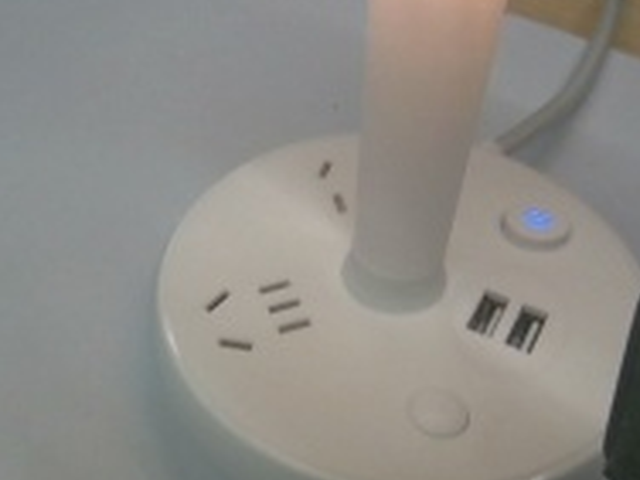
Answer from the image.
Prompt: Looking at this photo, is the plain round button located at (440, 417) or the small blue-lit button located at (536, 226) farther from where the picture was taken?
Response: small blue-lit button

Prompt: distance the small blue-lit button located at (536, 226) and point (59, 127)
Use mm. Digits only.
Response: 173

Prompt: What's the length of the vector from point (318, 257) to the plain round button located at (440, 417)? Use mm. Digits only.
Response: 51

Prompt: Camera distance of point (294, 209)? Use mm. Digits only.
Response: 202

Prompt: What's the camera's distance to the slim stem located at (427, 90)? Use mm. Digits only.
Response: 141

